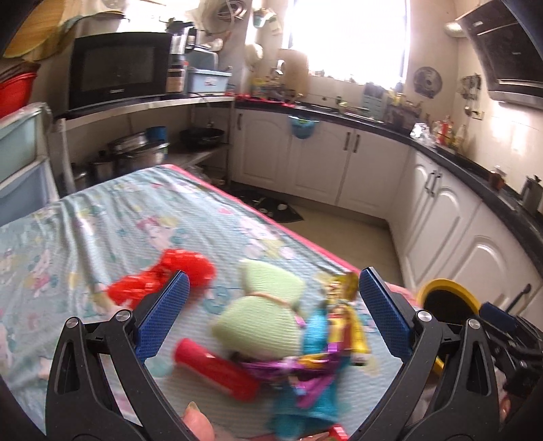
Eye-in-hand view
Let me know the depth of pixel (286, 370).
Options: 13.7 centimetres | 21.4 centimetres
13.7 centimetres
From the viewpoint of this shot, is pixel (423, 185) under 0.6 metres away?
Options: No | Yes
No
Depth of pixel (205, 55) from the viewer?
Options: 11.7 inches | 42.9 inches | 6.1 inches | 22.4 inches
42.9 inches
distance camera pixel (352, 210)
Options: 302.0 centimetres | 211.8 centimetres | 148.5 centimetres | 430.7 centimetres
148.5 centimetres
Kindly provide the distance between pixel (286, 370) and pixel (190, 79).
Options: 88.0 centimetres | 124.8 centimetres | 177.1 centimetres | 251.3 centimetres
124.8 centimetres
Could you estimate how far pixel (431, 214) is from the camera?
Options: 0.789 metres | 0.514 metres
0.789 metres
